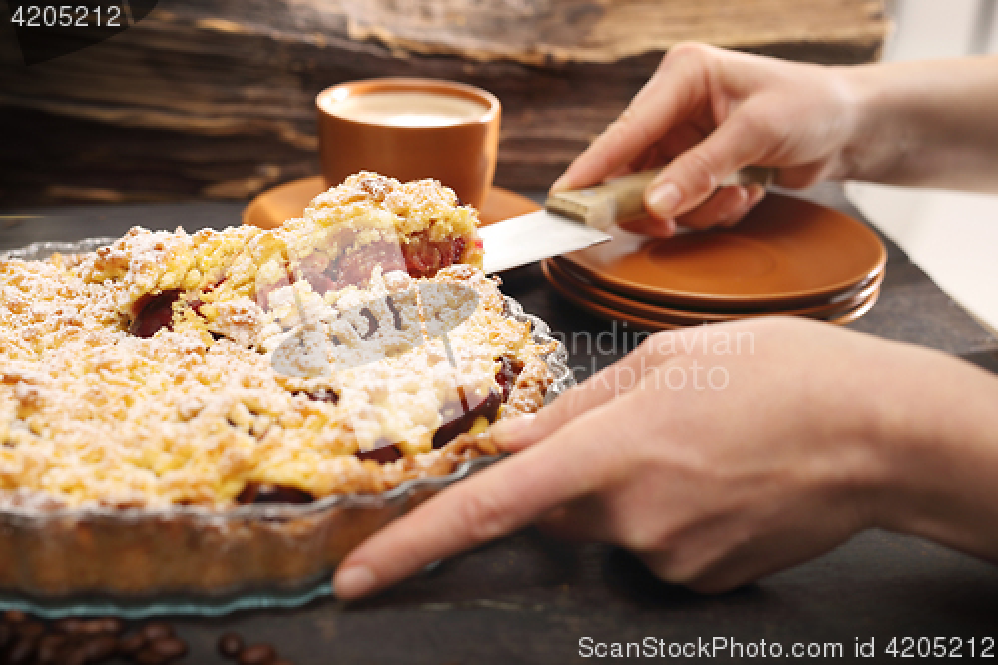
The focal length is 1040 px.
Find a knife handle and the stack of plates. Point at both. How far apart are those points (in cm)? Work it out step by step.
Knife handle: at (629, 196), depth ≈ 45.8 cm
Stack of plates: at (731, 270), depth ≈ 47.2 cm
Difference in the image plane ≈ 5.8 cm
Depth difference = 47.2 − 45.8 = 1.4 cm
Total distance = √(difference in the image plane² + depth difference²) = √(5.8² + 1.4²) = 6.0 cm
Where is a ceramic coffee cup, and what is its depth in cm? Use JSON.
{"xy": [412, 132], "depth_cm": 48.3}
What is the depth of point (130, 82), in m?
0.633
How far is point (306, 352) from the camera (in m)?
0.331
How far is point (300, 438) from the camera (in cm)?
30.8
